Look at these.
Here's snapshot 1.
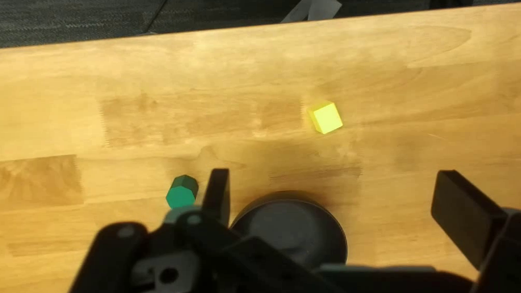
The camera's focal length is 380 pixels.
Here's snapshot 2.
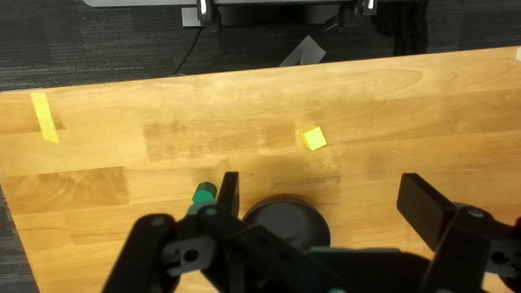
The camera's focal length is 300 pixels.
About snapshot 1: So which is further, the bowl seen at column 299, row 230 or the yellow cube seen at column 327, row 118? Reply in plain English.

Farther: the bowl

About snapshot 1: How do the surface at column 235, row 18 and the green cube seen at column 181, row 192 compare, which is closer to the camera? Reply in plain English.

the green cube seen at column 181, row 192

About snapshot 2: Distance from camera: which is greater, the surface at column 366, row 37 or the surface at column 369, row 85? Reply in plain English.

I think the surface at column 366, row 37.

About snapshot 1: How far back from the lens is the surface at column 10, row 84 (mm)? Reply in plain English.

498 millimetres or so.

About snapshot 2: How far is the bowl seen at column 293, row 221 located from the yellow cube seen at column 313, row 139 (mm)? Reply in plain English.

About 177 millimetres apart.

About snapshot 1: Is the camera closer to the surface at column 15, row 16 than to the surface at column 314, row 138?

No

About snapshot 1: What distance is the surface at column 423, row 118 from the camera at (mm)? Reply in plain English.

528 millimetres from the camera.

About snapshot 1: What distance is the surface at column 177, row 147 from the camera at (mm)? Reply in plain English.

Maybe 532 millimetres.

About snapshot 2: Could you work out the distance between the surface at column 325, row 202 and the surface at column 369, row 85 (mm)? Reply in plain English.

Roughly 231 millimetres.

